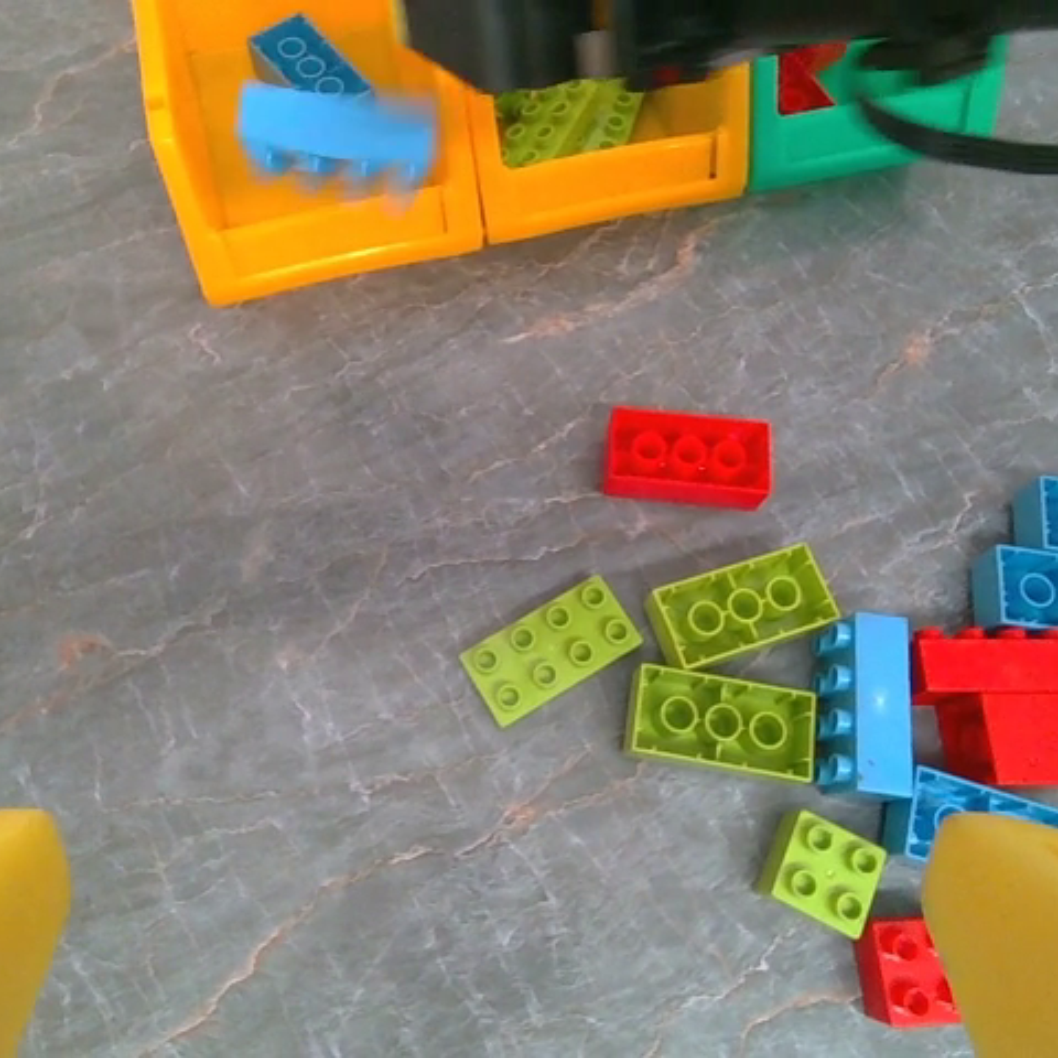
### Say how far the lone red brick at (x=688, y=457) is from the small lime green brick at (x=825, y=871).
A string stretched from the lone red brick at (x=688, y=457) to the small lime green brick at (x=825, y=871) would measure 16.1 centimetres.

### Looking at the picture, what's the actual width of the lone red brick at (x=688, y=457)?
Edge to edge, the lone red brick at (x=688, y=457) spans 3.6 centimetres.

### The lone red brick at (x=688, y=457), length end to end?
End to end, the lone red brick at (x=688, y=457) spans about 6.6 centimetres.

